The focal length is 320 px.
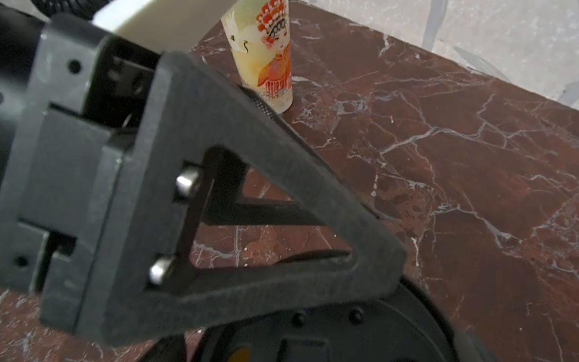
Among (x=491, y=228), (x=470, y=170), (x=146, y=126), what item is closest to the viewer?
(x=146, y=126)

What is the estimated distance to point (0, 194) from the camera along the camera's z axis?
0.082 metres

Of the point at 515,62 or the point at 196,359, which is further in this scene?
the point at 515,62

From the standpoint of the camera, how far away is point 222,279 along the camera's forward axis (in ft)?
0.302

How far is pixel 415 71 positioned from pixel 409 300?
0.430 m

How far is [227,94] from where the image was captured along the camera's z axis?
2.97 inches

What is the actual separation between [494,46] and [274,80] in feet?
1.050

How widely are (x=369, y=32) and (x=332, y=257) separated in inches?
20.34

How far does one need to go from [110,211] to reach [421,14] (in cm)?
53.6

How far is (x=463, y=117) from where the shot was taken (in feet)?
1.286

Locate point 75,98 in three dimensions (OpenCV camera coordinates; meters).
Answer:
(-0.049, -0.018, 0.078)

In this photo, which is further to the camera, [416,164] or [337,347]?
[416,164]

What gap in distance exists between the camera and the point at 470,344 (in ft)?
0.276

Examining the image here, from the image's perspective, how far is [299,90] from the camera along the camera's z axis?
0.460 meters

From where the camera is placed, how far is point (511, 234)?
0.298 m

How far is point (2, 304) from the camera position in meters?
0.329

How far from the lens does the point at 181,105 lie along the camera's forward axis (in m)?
0.073

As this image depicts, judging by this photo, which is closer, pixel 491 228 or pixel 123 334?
pixel 123 334

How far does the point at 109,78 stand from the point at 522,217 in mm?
360

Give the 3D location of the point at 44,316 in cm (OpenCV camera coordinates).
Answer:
(-5.6, 2.9, 8.2)

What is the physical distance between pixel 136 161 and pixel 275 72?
0.332 meters

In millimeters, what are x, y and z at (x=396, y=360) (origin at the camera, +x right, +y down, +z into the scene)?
(29, 45, 89)

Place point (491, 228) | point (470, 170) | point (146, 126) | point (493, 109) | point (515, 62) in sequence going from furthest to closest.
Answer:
point (515, 62) → point (493, 109) → point (470, 170) → point (491, 228) → point (146, 126)
